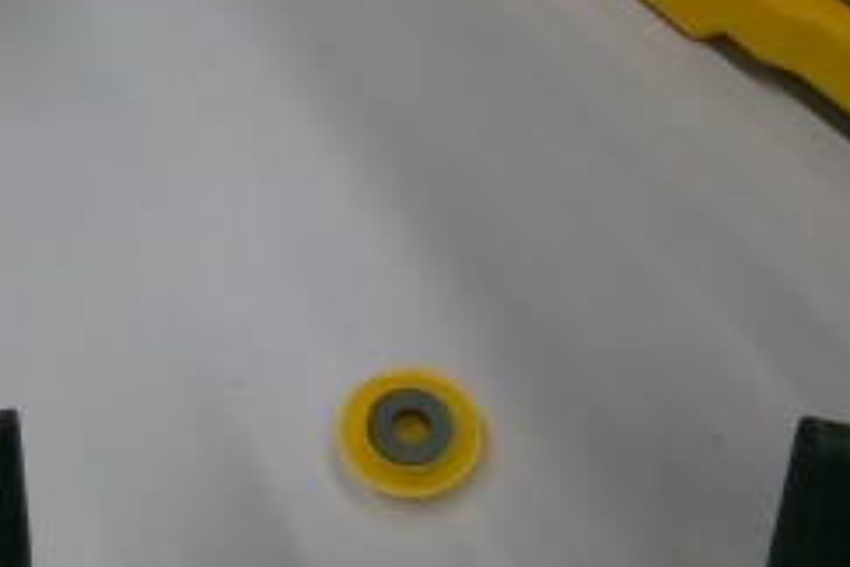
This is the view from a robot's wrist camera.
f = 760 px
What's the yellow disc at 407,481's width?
2.9 cm
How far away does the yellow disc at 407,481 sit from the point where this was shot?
15.4 cm
